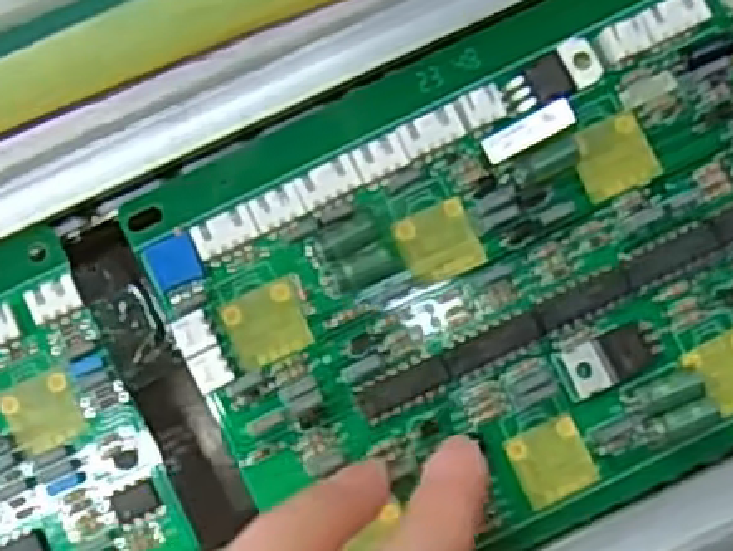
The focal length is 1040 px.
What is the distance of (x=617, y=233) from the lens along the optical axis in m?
0.222

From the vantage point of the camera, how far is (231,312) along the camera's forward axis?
8.40 inches

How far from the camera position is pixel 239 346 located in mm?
213

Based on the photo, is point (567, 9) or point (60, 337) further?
point (567, 9)

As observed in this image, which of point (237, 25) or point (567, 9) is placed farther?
point (567, 9)

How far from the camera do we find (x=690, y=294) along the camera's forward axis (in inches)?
8.75

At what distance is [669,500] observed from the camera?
0.221 m

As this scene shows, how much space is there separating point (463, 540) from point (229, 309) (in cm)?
6.7

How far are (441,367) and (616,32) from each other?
0.078m

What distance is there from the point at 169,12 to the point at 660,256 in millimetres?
110

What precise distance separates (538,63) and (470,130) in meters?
0.021

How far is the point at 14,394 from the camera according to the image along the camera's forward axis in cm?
20.5

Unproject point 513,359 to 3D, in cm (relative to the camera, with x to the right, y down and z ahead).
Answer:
(2.9, 1.7, 21.7)

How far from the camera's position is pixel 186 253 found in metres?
0.209

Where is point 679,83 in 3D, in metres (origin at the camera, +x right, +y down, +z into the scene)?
(0.064, -0.039, 0.229)

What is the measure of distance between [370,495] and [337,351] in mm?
38

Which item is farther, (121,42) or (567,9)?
(567,9)

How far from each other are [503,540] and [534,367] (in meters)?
0.035

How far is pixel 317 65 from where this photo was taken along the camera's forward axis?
0.215 meters

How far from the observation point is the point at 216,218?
0.210m

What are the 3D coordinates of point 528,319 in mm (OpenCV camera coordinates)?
(32, 9, 216)
